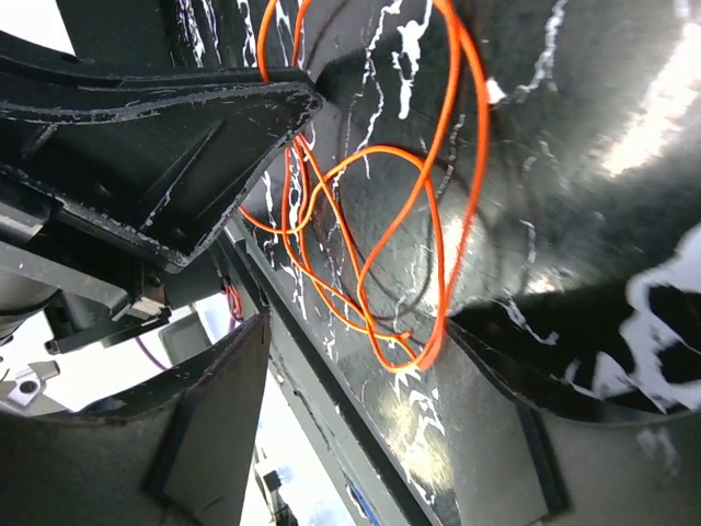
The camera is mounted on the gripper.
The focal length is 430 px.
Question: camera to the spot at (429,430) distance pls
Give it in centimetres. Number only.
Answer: 18.7

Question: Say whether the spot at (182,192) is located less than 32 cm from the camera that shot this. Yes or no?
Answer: yes

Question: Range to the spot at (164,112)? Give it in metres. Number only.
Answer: 0.131

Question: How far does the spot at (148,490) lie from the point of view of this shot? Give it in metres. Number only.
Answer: 0.062

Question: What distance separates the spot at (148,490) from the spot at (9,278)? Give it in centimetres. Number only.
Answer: 12.2

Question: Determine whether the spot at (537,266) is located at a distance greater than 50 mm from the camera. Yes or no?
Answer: yes

